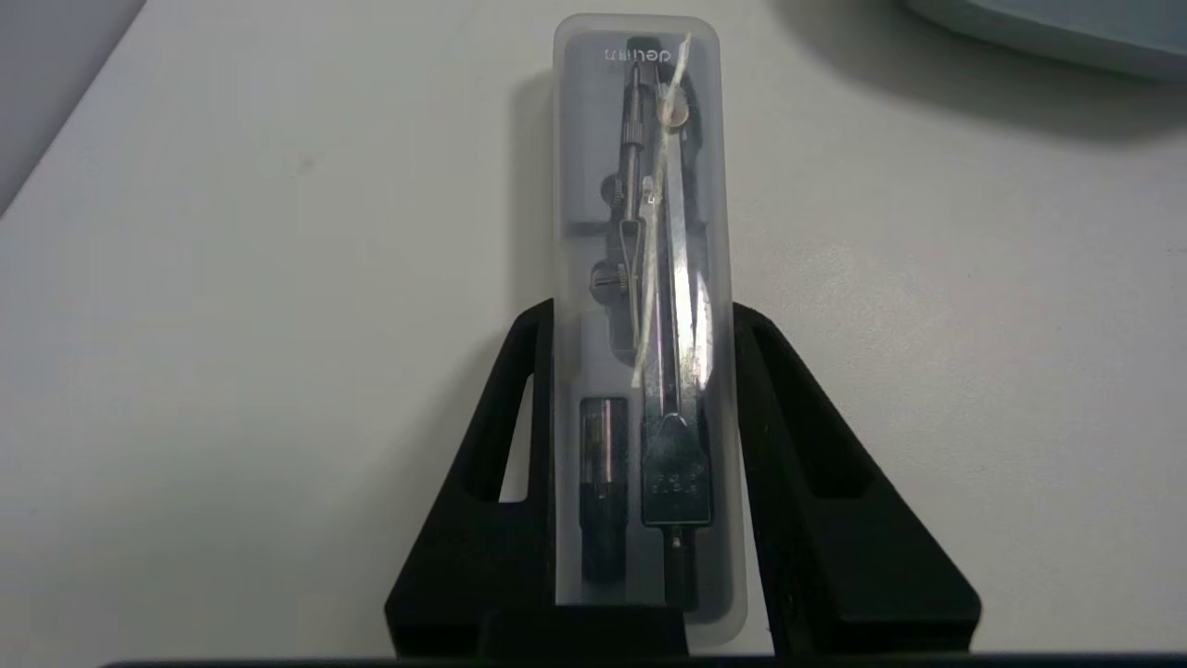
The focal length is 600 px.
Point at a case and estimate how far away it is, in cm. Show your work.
Pixel: (644, 425)
Edges: (555, 332), (732, 328)
Apparent size = √((732 - 555)² + (332 - 328)²) = 177 px
True size ≈ 3.4 cm
Distance = focal length · true size / apparent size = 600 · 3.4 / 177 = 11.5 cm
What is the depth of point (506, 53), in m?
0.16
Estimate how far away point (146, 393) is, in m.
0.14
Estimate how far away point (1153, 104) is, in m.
0.16
